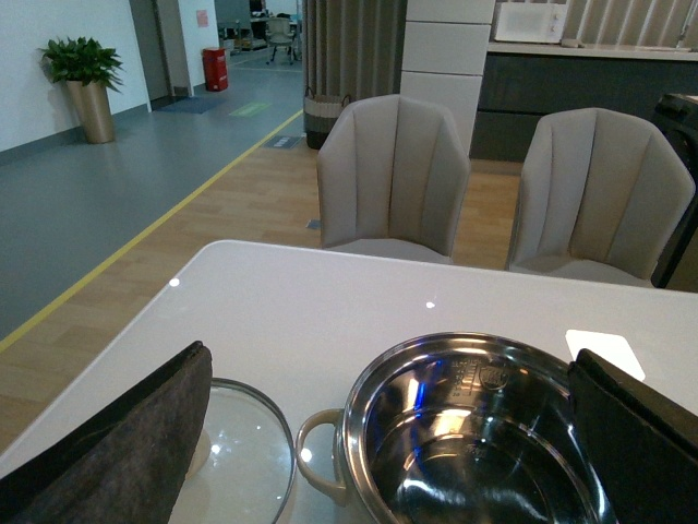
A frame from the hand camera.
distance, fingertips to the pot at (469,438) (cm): 37.7
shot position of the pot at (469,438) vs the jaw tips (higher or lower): lower
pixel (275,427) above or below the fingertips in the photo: below
